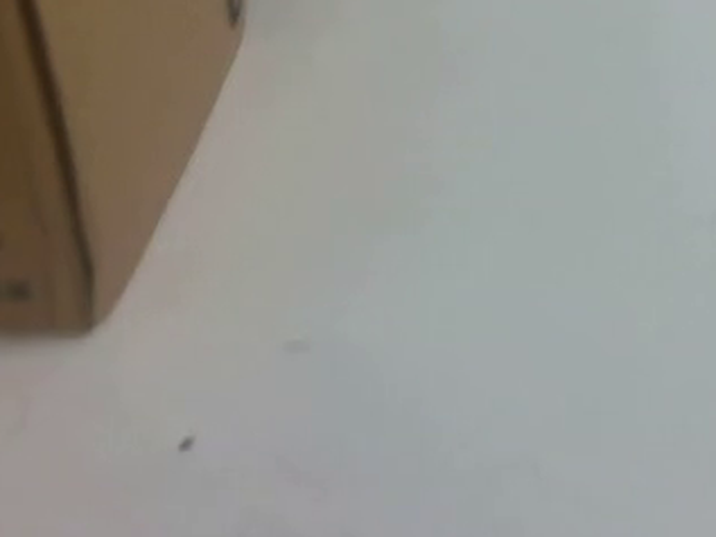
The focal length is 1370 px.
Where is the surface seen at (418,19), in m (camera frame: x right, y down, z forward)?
(0.025, -0.102, 0.557)

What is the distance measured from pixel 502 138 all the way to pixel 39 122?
17.9 centimetres

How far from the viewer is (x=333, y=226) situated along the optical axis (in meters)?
0.43

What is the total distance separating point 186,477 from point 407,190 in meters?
0.14

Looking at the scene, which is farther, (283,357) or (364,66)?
(364,66)

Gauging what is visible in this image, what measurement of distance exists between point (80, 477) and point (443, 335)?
104mm

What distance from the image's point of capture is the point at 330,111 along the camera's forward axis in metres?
0.50

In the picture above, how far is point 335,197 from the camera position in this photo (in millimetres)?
448

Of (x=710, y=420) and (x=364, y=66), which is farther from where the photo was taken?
(x=364, y=66)

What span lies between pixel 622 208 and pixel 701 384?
0.294 feet

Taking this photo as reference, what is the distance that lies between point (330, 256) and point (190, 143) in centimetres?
7.8

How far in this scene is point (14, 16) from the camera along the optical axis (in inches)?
12.95

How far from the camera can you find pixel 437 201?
44.1 centimetres

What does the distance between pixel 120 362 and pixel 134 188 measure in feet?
0.18

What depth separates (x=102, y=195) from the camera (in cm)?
37.9

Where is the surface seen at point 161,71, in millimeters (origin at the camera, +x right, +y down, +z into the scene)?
(-60, -61, 430)

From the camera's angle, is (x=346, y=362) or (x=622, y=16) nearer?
(x=346, y=362)

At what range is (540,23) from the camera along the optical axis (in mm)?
546

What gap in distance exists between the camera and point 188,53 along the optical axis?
1.503 feet

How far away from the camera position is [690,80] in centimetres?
49.9

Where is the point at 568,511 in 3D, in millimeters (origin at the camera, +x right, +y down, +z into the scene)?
(50, 58, 321)
